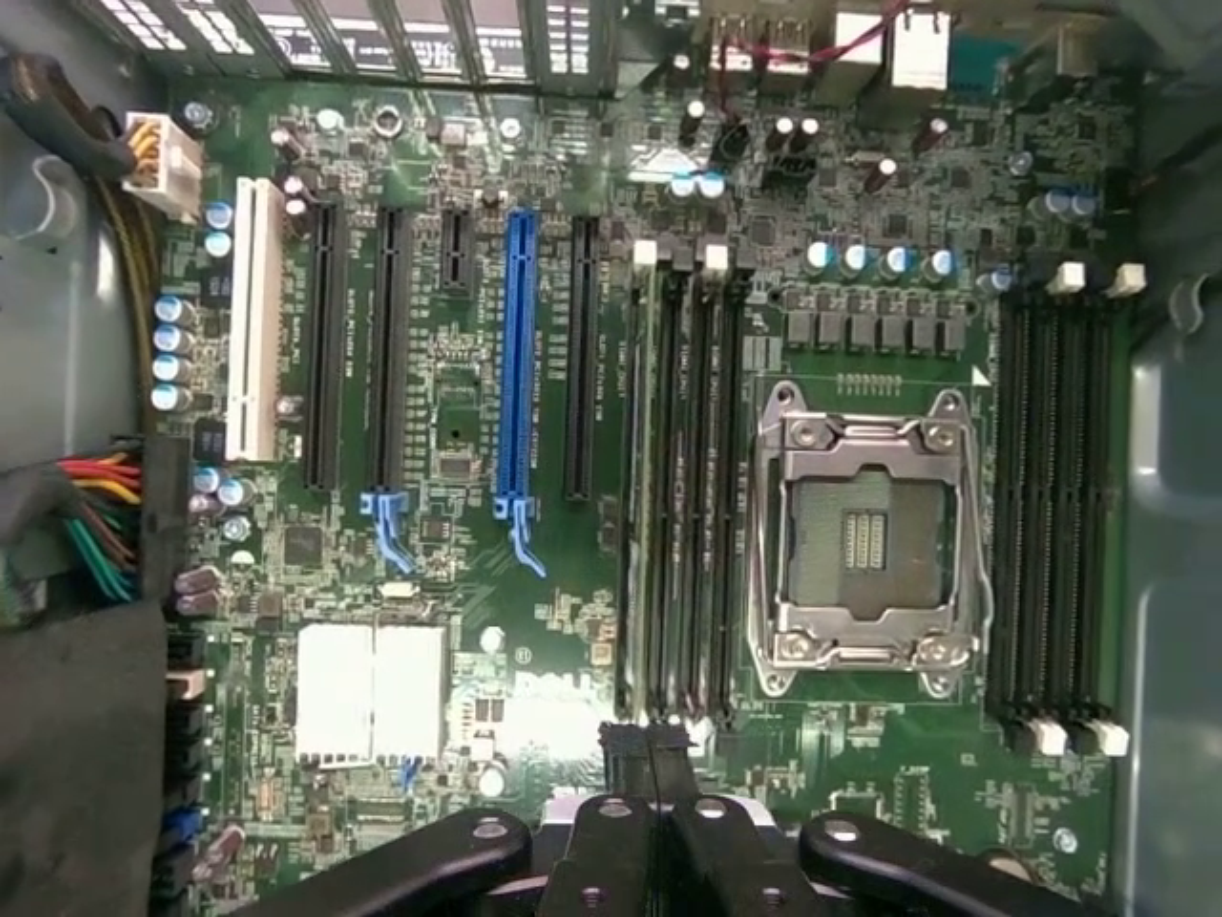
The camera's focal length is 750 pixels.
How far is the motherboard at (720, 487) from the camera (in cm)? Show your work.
Physical size ≈ 30.5 cm
Opposite edges: (193, 496), (1121, 481)
Size in the image = √((1121 − 193)² + (496 − 481)²) = 928 px
Depth = focal length × physical size / size in the image = 750 × 30.5 / 928 = 24.6 cm
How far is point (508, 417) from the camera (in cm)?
23.7
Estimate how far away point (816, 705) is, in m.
0.25
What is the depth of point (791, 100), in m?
0.25
